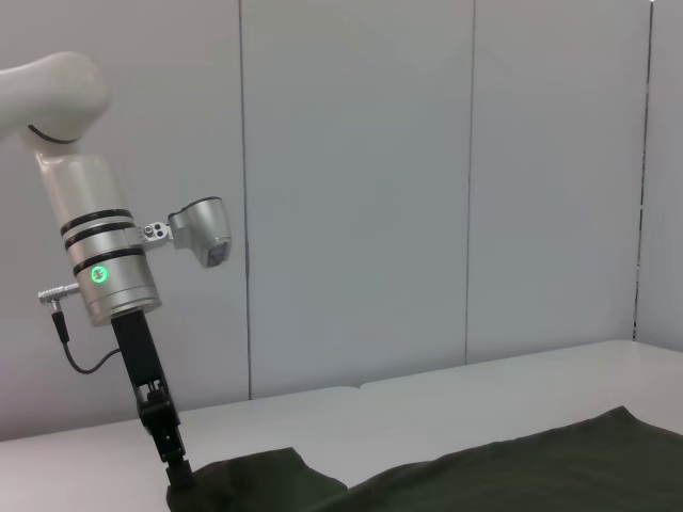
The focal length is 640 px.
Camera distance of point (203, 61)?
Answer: 84.9 cm
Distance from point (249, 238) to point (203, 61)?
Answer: 24.4 cm
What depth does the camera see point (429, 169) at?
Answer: 103.0 cm
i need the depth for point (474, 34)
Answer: 102.7 cm
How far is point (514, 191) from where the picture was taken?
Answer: 111.4 cm
